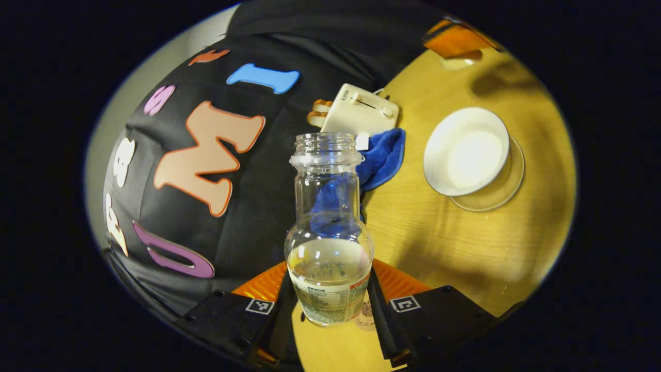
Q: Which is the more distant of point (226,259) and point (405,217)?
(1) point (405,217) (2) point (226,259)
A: (2)
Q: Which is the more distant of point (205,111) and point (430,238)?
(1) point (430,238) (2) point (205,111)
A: (2)
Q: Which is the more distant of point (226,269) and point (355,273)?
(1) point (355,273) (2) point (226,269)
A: (2)
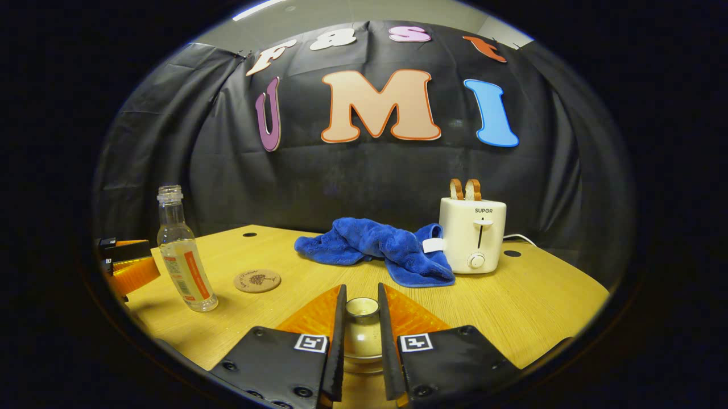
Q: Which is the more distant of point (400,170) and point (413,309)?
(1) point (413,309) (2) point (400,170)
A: (2)
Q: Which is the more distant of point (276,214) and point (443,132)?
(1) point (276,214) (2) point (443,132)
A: (1)
